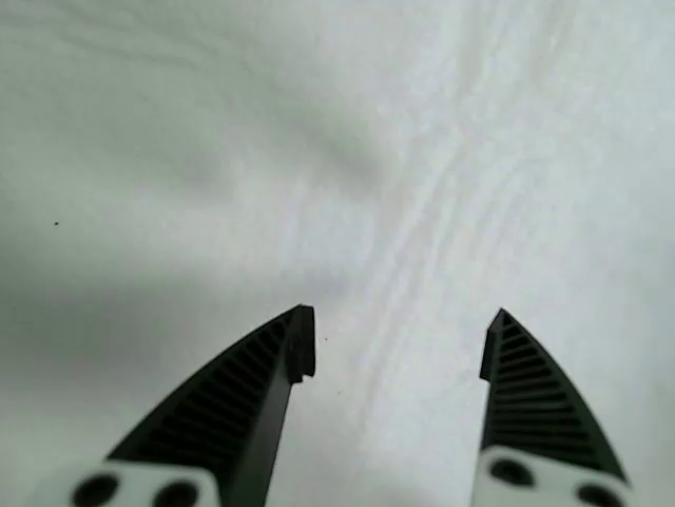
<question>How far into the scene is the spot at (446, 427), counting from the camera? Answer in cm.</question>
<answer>roughly 20.0 centimetres</answer>
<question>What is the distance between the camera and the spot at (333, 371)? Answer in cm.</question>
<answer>roughly 18.3 centimetres</answer>
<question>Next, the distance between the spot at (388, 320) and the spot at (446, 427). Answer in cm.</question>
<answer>roughly 6.2 centimetres</answer>
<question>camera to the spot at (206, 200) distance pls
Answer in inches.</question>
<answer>roughly 5.8 inches</answer>
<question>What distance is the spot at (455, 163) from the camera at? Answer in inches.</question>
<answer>roughly 5.7 inches</answer>
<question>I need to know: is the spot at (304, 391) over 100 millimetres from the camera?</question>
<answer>yep</answer>
